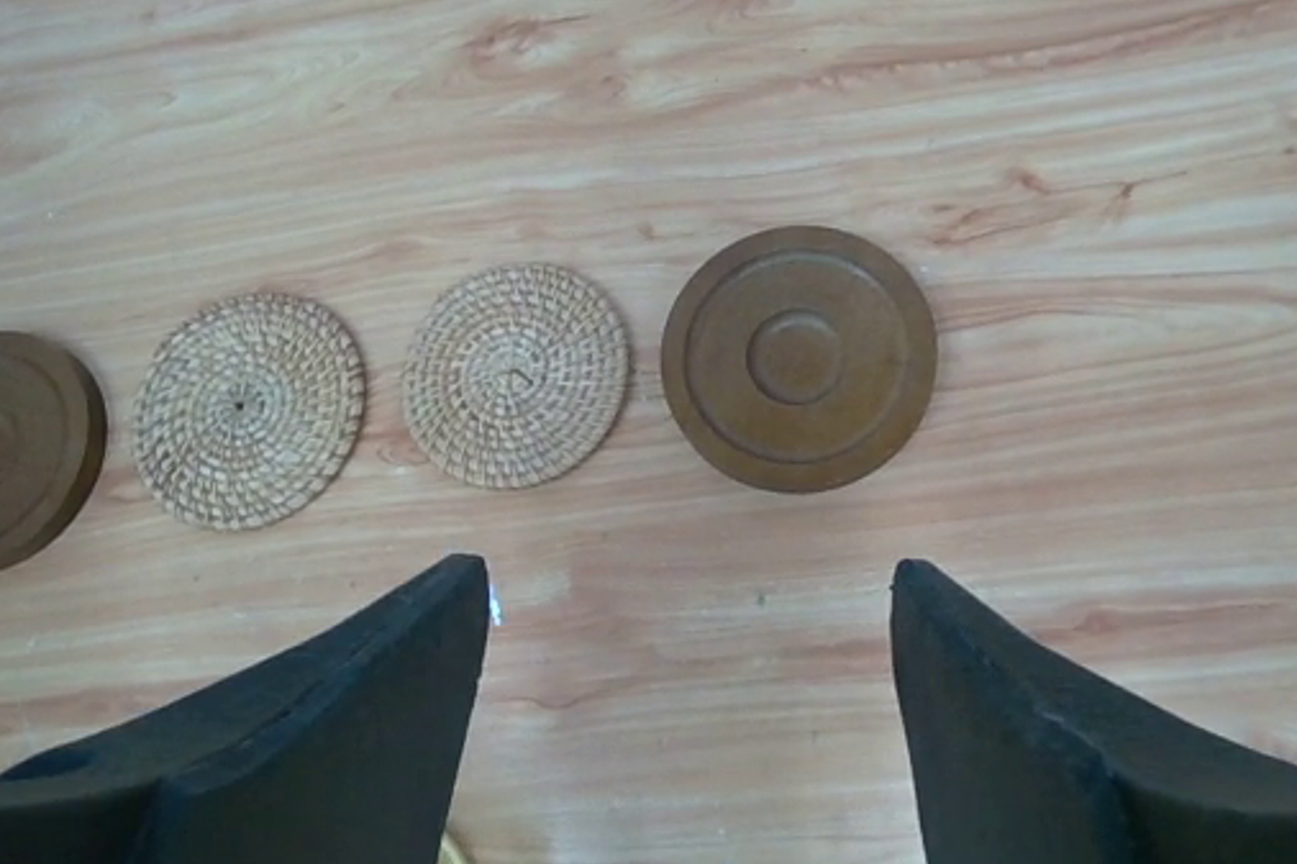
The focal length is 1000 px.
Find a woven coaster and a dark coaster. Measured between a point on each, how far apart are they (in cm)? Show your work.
Woven coaster: pixel (255, 390), depth ≈ 42.7 cm
Dark coaster: pixel (801, 334), depth ≈ 39.9 cm
Difference in the image plane ≈ 23.3 cm
Depth difference = 42.7 − 39.9 = 2.8 cm
Total distance = √(difference in the image plane² + depth difference²) = √(23.3² + 2.8²) = 23.5 cm
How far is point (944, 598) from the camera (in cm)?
12.4
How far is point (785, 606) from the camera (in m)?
0.379
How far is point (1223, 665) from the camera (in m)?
0.353
